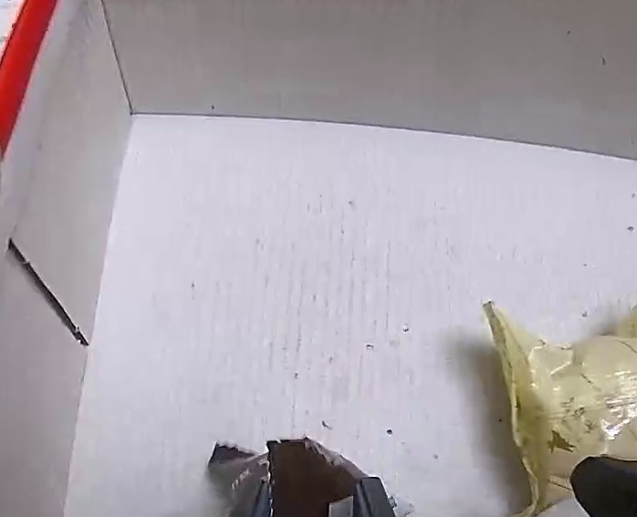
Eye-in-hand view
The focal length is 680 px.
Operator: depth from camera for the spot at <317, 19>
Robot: ~223 millimeters
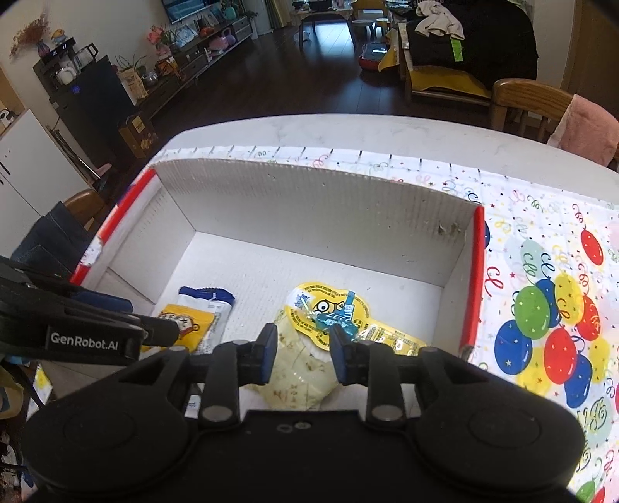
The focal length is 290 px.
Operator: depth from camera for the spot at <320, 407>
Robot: ~202 millimeters
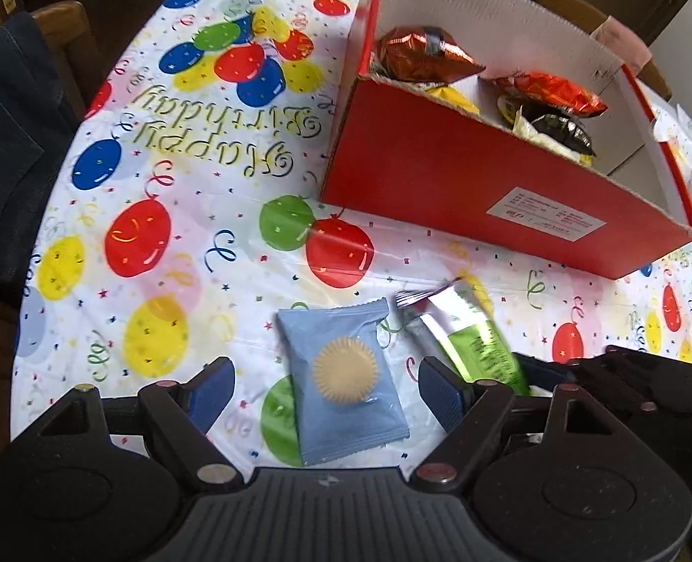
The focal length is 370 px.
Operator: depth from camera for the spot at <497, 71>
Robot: ~324 millimeters
